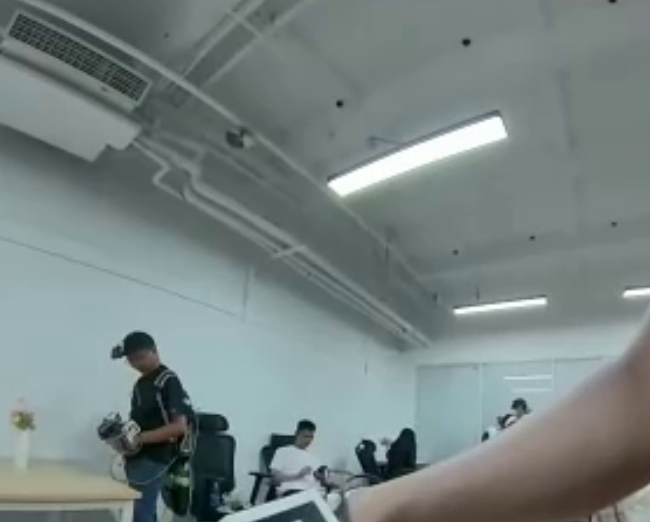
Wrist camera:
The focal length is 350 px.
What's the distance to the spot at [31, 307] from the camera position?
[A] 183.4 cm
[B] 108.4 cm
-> [A]
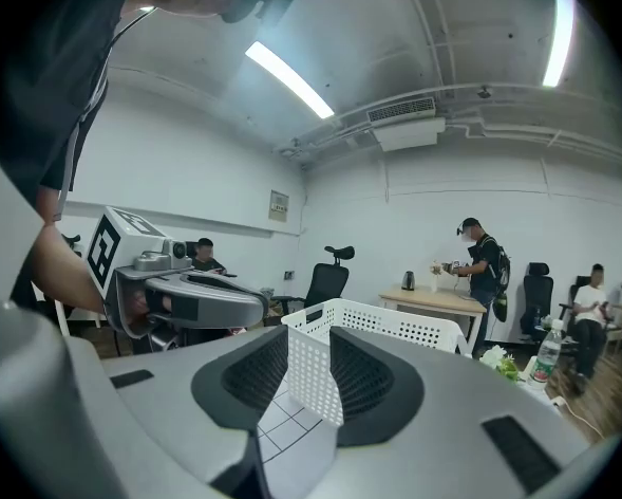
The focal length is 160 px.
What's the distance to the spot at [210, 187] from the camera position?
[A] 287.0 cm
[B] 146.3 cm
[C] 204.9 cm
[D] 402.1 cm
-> [C]
